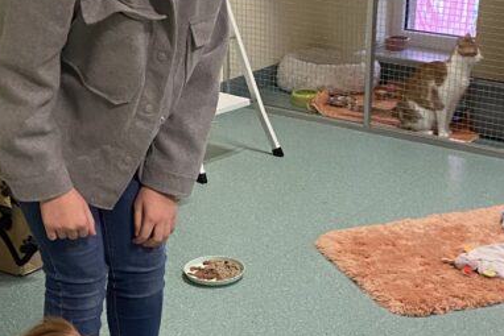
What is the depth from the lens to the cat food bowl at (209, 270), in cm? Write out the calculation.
Edge pixels: (181, 273), (244, 273)
Actual span parallel to the image plane ≈ 17.1 cm
Span in the image = 244 − 181 = 63 px
Focal length ≈ 970 px
Distance from the camera = focal length × actual span / span in the image = 970 × 17.1 / 63 = 263.3 cm
